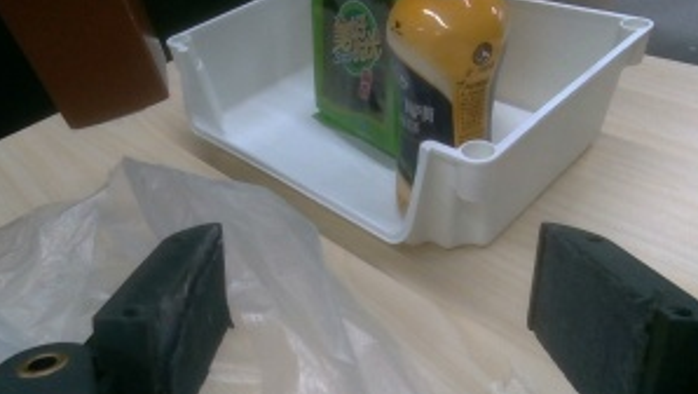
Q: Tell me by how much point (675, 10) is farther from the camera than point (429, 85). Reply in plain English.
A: How much farther point (675, 10) is than point (429, 85) from the camera: 1768 mm.
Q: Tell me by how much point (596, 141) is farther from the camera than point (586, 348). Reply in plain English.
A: How much farther point (596, 141) is than point (586, 348) from the camera: 289 mm.
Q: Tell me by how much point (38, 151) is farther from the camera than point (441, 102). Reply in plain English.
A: How much farther point (38, 151) is than point (441, 102) from the camera: 191 mm.
